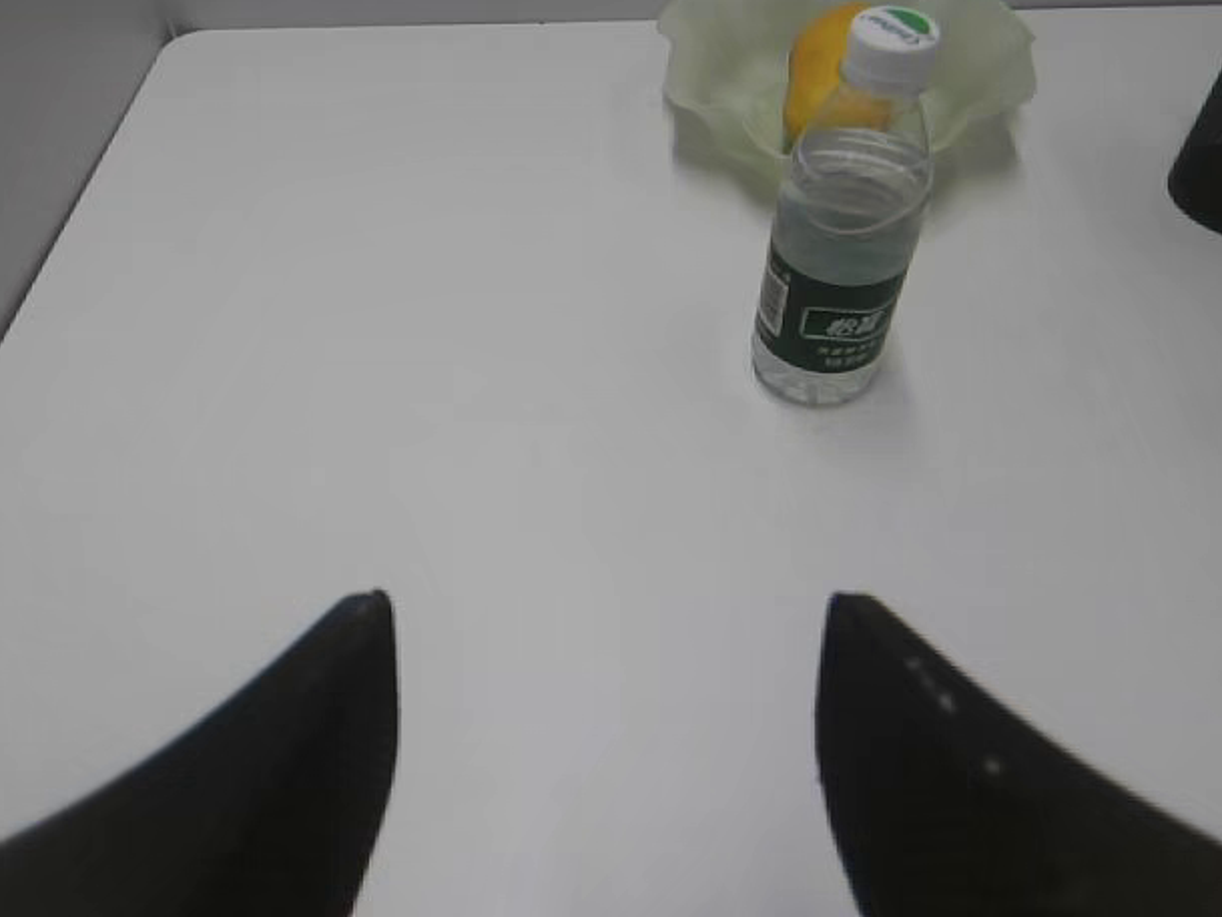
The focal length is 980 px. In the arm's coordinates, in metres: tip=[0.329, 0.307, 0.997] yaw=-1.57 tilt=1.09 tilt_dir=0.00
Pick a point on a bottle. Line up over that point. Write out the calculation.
Bottle: at (855, 189)
Where the gripper would land: below the picture
Gap right in the picture ~ 0.096 m
Gap up in the picture ~ 0.246 m
Picture right, in the arm's axes = (cos(yaw), sin(yaw)) = (cos(-1.57), sin(-1.57)) = (0.001, -1.000)
Picture up, in the arm's axes = (-sin(yaw), cos(yaw)) = (1.000, 0.001)
Move = gap right * picture right + gap up * picture up = 0.096 * (0.001, -1.000) + 0.246 * (1.000, 0.001) = (0.246, -0.096) m
Target = tip + move = (0.329, 0.307) + (0.246, -0.096) = (0.575, 0.211) m
Length of the move = sqrt(0.246**2 + (-0.096)**2) = 0.264 m
Already lined up (within 0.02 m)? 0.264 >= 0.02, so no
